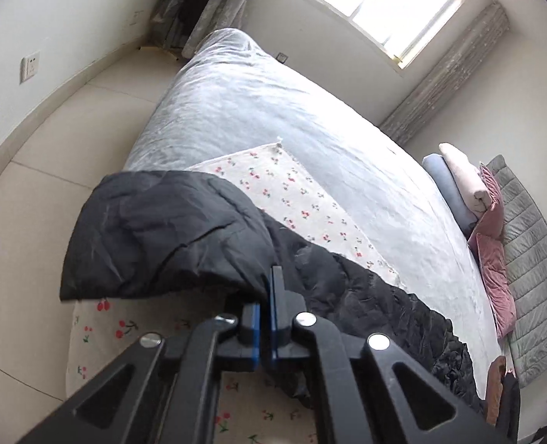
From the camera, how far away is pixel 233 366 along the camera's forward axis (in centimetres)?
6.2

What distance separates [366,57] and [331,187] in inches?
78.43

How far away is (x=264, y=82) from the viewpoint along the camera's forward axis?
1.705ft

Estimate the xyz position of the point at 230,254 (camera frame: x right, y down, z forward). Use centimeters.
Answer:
(-1.8, 1.3, 9.6)

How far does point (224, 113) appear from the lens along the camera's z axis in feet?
1.10

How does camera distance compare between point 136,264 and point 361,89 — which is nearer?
point 136,264

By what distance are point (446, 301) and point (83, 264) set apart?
0.68 metres

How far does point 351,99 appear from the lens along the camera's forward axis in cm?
195.5

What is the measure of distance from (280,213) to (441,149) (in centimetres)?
168.7

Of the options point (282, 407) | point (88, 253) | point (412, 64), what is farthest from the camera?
point (412, 64)

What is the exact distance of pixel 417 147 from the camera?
209.6 cm

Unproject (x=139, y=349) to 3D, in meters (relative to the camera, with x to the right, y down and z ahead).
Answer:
(-0.039, 0.038, 0.055)

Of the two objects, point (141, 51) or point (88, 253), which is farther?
point (141, 51)

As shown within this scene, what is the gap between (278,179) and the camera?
316 millimetres

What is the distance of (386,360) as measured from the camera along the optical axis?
0.177ft

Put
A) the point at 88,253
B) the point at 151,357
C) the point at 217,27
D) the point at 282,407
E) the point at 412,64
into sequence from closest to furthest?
the point at 151,357 < the point at 88,253 < the point at 282,407 < the point at 217,27 < the point at 412,64

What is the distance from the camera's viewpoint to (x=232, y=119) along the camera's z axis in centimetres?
34.1

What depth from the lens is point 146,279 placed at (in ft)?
0.27

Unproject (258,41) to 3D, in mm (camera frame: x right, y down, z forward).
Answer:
(-106, -1454, 1497)

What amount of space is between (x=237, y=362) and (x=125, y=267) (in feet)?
0.20

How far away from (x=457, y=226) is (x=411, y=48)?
5.711 ft

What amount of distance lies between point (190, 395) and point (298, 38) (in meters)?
2.12
